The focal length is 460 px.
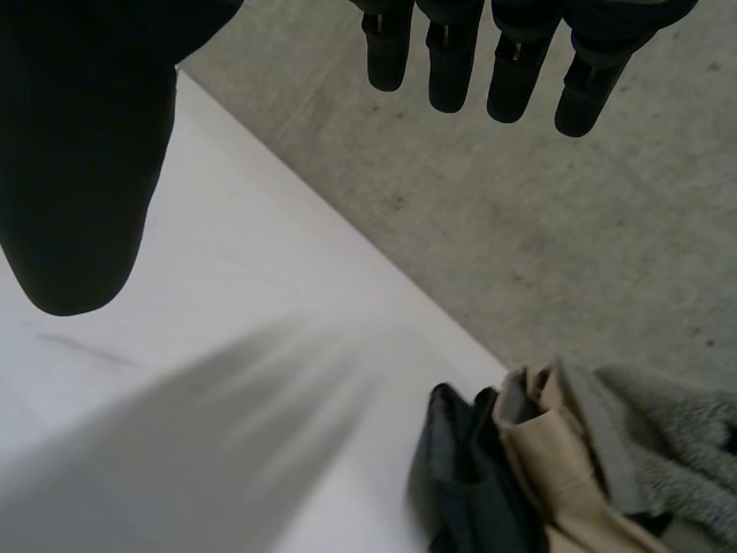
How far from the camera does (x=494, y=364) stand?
2.085 ft

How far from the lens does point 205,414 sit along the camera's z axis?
0.22 m

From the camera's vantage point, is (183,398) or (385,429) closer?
(183,398)

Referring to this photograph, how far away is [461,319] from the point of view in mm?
668

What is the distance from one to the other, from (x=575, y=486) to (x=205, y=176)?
1.302 feet

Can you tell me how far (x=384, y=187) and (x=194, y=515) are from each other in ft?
1.80

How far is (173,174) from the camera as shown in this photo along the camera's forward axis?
15.77 inches

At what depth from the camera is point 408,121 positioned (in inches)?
25.45

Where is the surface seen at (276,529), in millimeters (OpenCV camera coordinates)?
(-39, 114, 199)

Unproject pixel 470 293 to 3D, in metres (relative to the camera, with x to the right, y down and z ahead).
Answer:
(0.153, 0.030, 0.659)

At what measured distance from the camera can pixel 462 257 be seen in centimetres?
65.4

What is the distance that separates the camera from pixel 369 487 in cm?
26.0

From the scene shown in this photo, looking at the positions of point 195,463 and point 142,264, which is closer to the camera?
point 195,463

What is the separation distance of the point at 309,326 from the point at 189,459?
0.544 feet

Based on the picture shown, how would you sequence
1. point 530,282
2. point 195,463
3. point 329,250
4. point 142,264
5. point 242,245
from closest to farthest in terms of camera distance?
point 195,463, point 142,264, point 242,245, point 329,250, point 530,282

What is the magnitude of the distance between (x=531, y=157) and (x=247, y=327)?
47.0 centimetres

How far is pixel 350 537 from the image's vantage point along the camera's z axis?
0.22 metres

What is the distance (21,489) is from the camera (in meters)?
0.15

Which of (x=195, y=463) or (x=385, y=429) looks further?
(x=385, y=429)

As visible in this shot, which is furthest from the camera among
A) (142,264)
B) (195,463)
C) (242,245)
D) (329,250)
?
(329,250)

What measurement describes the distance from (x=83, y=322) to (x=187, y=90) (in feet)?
1.77

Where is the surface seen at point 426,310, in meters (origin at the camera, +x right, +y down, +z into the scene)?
(0.083, 0.051, 0.611)

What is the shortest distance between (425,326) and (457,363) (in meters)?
0.06
